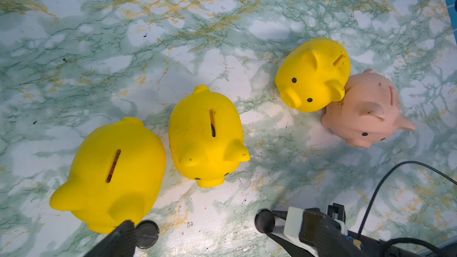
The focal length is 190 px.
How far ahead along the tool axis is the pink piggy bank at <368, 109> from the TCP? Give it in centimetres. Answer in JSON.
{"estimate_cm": 19.3}
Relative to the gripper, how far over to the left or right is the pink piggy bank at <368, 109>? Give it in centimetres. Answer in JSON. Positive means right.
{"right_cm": 21.5}
